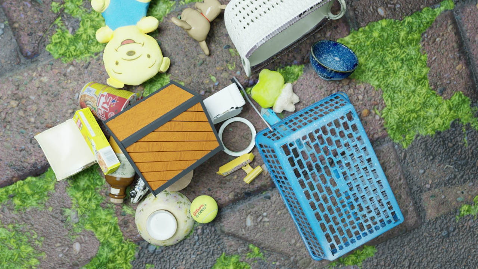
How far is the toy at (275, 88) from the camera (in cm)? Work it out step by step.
Edge pixels: (252, 88), (295, 109)
Actual size ~ 11.5 cm
Size in the image = sqrt((295 - 252)**2 + (109 - 88)**2) = 48 px
Focal length ~ 340 px
Distance from the camera = focal length * actual size / size in the image = 340 * 11.5 / 48 = 81.5 cm
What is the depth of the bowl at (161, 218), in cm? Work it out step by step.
Edge pixels: (135, 221), (194, 221)
Actual size ~ 14.2 cm
Size in the image = 194 - 135 = 59 px
Distance from the camera = focal length * actual size / size in the image = 340 * 14.2 / 59 = 81.8 cm
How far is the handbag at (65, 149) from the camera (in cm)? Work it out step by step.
Edge pixels: (53, 126), (78, 172)
Actual size ~ 11.9 cm
Size in the image = sqrt((78 - 53)**2 + (172 - 126)**2) = 52 px
Distance from the camera = focal length * actual size / size in the image = 340 * 11.9 / 52 = 77.8 cm
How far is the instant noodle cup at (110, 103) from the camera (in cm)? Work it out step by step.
Edge pixels: (84, 86), (140, 99)
Actual size ~ 13.2 cm
Size in the image = sqrt((140 - 84)**2 + (99 - 86)**2) = 57 px
Distance from the camera = focal length * actual size / size in the image = 340 * 13.2 / 57 = 78.7 cm
